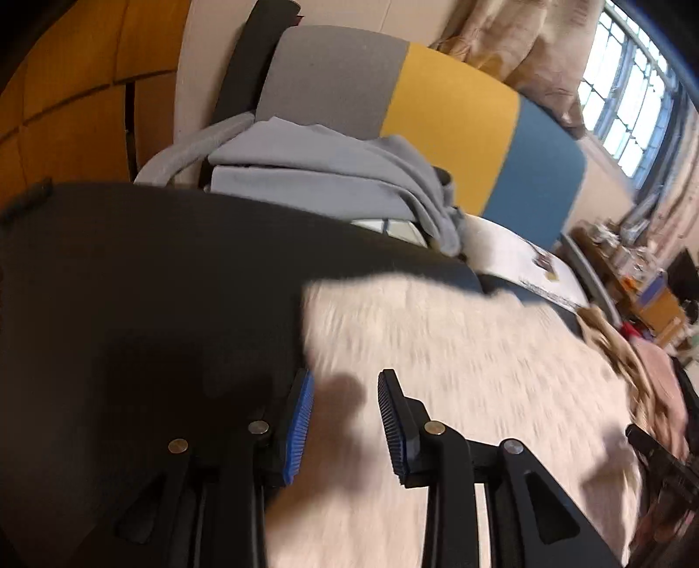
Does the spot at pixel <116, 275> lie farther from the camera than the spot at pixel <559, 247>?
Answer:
No.
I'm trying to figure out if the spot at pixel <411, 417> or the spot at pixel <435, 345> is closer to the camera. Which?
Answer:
The spot at pixel <411, 417>.
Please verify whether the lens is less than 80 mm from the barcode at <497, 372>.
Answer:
No barcode in view.
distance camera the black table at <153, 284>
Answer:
About 181 mm.
